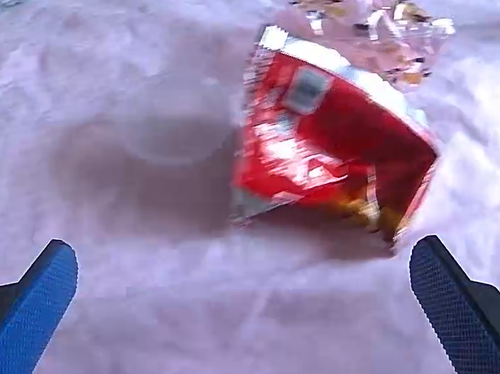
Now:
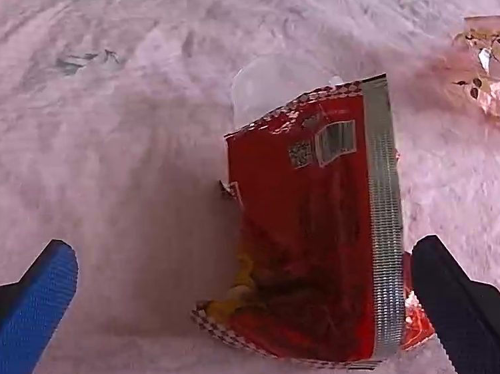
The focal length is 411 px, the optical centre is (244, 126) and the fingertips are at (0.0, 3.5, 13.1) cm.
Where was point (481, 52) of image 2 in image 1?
[310, 15]
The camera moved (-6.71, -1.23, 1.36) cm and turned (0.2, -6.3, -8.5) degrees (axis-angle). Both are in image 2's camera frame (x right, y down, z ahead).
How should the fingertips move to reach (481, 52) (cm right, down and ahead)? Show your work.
Same point in image 1: (310, 15)
Lens distortion: too large to triangulate
Depth ≈ 21.0 cm
Right of the camera ≈ 13.9 cm
Down from the camera ≈ -4.3 cm
Offset = (right, down, depth) - fingertips = (13.9, -4.3, 21.0) - (0.0, 3.5, 13.1) = (13.9, -7.8, 7.9) cm
If I closed now, would that point be between the fingertips? no
